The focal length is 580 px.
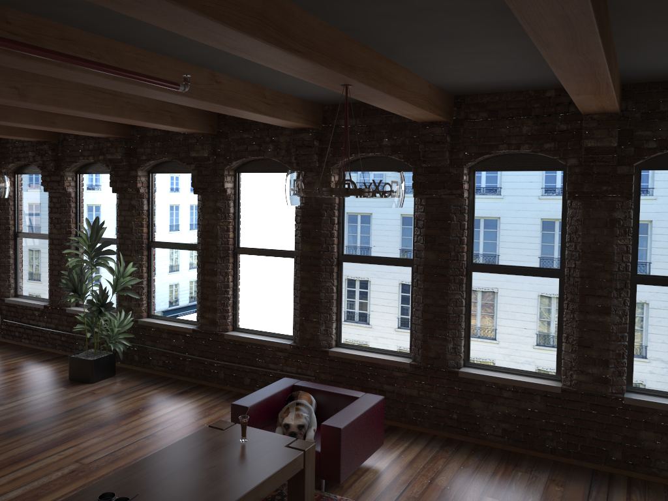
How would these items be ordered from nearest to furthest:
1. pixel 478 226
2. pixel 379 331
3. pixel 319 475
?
pixel 319 475, pixel 478 226, pixel 379 331

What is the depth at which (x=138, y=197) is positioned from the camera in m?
7.80

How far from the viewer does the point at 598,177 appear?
5.05 m

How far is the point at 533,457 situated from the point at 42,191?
780 cm

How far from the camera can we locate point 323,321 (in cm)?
648

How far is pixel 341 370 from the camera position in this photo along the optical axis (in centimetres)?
635

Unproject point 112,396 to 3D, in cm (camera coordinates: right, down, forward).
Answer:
(-259, 203, 677)

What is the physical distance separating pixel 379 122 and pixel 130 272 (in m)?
3.75

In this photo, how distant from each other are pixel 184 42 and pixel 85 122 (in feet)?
12.5

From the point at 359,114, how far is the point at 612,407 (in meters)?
3.68

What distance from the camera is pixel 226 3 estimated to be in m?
2.57

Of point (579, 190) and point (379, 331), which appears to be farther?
point (379, 331)

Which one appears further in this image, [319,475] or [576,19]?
[319,475]

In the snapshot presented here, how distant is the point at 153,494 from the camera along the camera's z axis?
351cm

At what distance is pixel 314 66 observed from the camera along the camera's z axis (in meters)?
3.34

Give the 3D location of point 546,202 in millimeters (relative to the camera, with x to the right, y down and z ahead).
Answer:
(2020, -201, 5480)

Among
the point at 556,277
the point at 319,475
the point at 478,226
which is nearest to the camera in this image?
the point at 319,475

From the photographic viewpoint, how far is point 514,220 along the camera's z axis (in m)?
5.63

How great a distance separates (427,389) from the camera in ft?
19.3

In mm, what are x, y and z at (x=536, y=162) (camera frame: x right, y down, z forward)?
(1920, -578, 5477)

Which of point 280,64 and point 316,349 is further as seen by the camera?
point 316,349

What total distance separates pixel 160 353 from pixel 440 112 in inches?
191

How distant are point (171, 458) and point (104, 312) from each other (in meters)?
3.59
